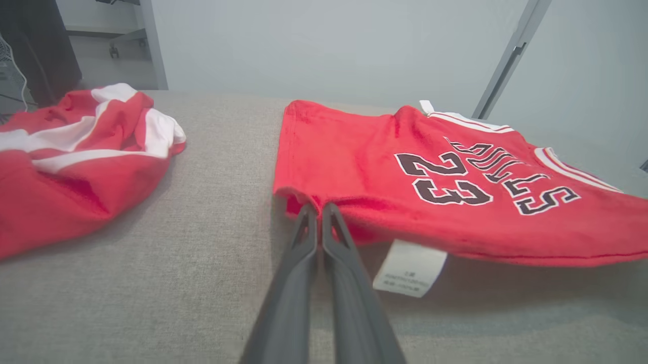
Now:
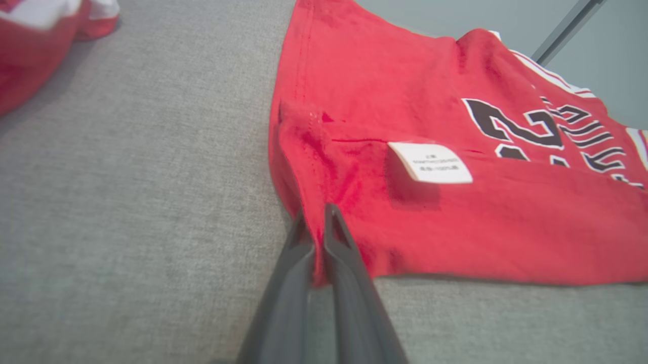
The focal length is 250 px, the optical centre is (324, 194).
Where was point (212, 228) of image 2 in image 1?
[256, 240]
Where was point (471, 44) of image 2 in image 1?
[401, 117]
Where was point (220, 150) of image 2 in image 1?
[254, 204]
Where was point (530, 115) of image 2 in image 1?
[442, 156]
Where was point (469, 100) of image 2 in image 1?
[398, 154]
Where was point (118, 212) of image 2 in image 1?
[211, 237]
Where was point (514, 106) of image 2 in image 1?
[432, 152]
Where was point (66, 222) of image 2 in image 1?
[187, 244]
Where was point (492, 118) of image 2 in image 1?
[414, 163]
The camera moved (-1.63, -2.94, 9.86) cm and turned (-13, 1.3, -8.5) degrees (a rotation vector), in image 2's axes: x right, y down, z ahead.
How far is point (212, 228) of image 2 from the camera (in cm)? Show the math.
Match in image 1: (256, 240)
Lens distortion: small
With the camera's turn undone = (256, 240) rotated by (13, -1.3, 8.5) degrees = (249, 172)
Shift in y = 172 - 228 = -56 px
Pixels from centre = 172 - 194 = -22 px
Depth = (focal length * move down - pixels from centre * move ahead) / shift = (250 * (-2.94) - (-22) * 9.86) / (-56) = (-735 - (-216.92)) / (-56) = -518.08 / (-56) = 9.3 cm
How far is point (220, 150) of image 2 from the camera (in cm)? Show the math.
Match in image 1: (254, 204)
Lens distortion: small
With the camera's turn undone = (254, 204) rotated by (13, -1.3, 8.5) degrees = (250, 135)
Shift in x = 250 - 220 = 30 px
Pixels from centre = 250 - 324 = -74 px
Depth = (focal length * move right - pixels from centre * move ahead) / shift = (250 * (-1.63) - (-74) * 9.86) / 30 = (-407.5 - (-729.64)) / 30 = 322.14 / 30 = 10.7 cm
